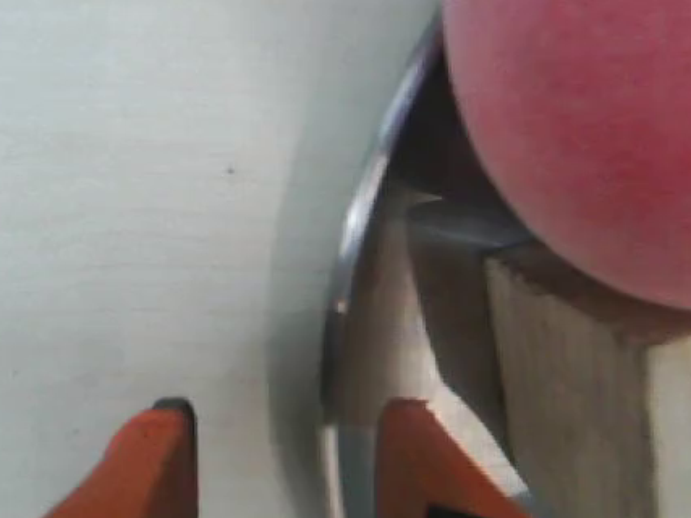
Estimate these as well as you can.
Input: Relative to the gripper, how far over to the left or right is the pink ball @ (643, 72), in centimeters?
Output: Right 3.7 cm.
